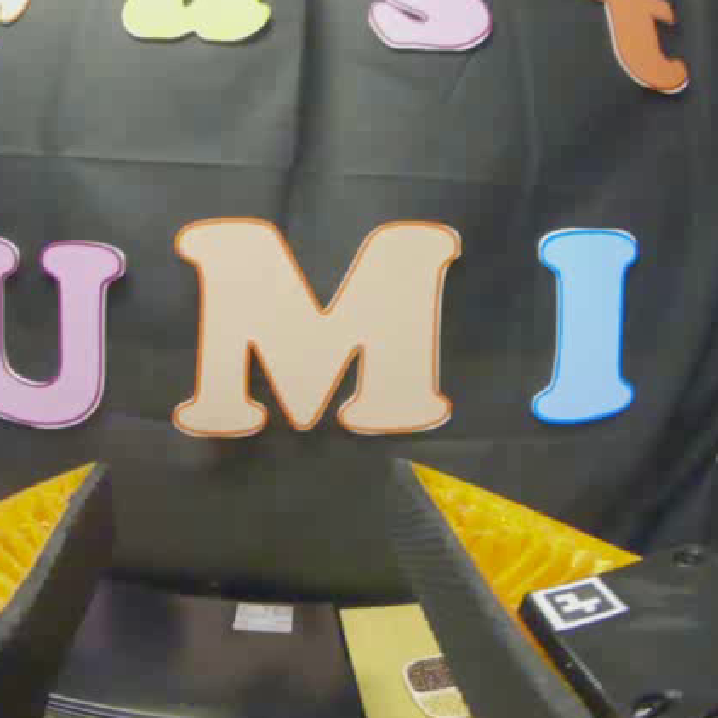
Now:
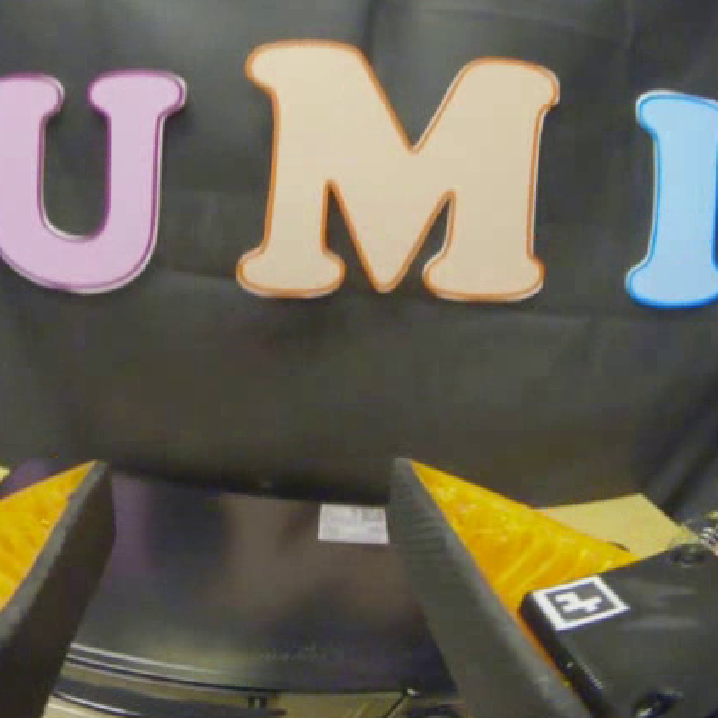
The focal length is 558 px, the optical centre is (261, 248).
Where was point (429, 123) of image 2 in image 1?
[338, 287]
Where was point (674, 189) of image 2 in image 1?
[577, 319]
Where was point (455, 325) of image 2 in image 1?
[370, 456]
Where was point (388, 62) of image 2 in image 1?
[303, 230]
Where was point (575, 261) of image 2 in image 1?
[483, 391]
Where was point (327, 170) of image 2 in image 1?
[248, 333]
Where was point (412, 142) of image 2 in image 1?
[323, 305]
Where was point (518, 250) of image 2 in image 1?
[424, 390]
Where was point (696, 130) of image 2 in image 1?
[599, 261]
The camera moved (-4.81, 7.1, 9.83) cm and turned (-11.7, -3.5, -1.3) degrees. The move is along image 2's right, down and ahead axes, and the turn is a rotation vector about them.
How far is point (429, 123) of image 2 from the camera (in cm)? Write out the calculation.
In image 1: (338, 287)
Lens distortion: too large to triangulate
Estimated depth ≈ 61.3 cm
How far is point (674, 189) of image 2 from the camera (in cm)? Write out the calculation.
In image 1: (577, 319)
Lens distortion: too large to triangulate
Estimated depth ≈ 58.1 cm
